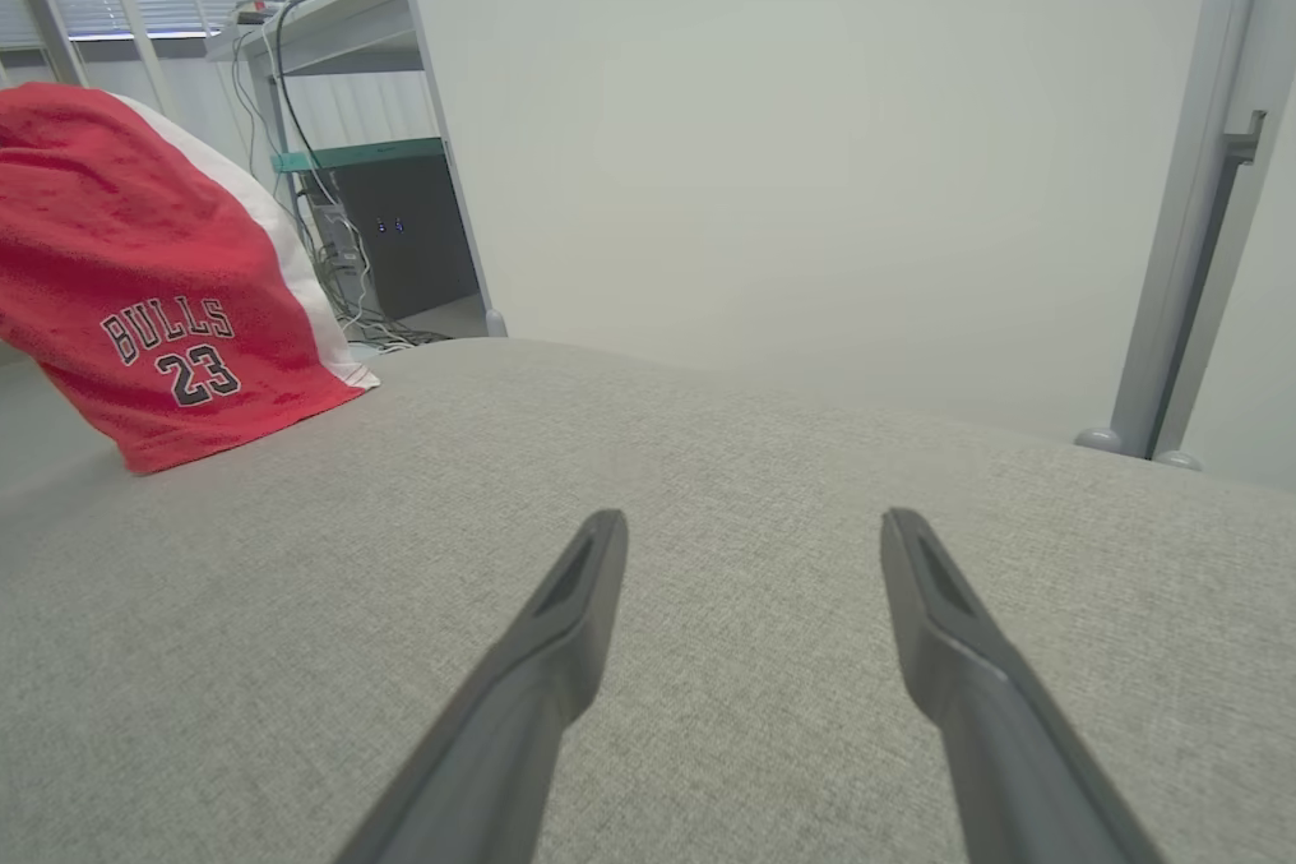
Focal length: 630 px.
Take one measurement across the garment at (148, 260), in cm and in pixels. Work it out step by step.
True size ≈ 15.9 cm
Edge pixels: (47, 378), (234, 163)
Apparent size = sqrt((234 - 47)^2 + (378 - 163)^2) = 285 px
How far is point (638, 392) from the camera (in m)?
0.399
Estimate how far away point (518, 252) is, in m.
0.985
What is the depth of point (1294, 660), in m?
0.173
